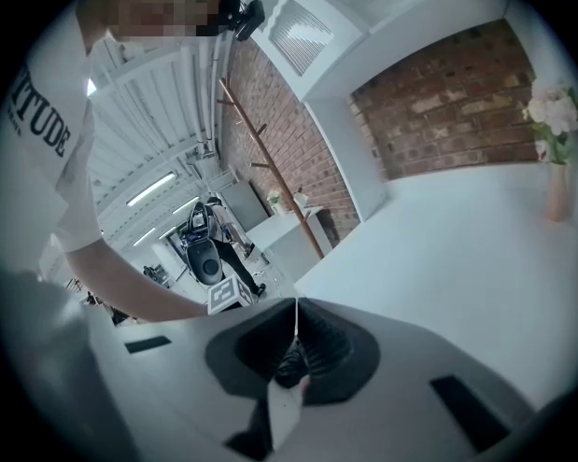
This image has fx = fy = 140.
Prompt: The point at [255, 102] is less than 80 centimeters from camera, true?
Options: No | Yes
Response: No

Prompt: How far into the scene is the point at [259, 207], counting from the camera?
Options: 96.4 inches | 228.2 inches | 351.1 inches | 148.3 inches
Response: 96.4 inches

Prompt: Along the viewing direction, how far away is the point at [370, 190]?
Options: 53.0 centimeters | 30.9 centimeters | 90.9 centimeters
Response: 53.0 centimeters

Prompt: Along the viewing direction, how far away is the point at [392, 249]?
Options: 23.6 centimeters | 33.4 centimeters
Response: 33.4 centimeters

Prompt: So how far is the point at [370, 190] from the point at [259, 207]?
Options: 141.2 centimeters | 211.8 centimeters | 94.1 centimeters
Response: 211.8 centimeters

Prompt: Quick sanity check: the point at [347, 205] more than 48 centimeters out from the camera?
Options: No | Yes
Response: Yes

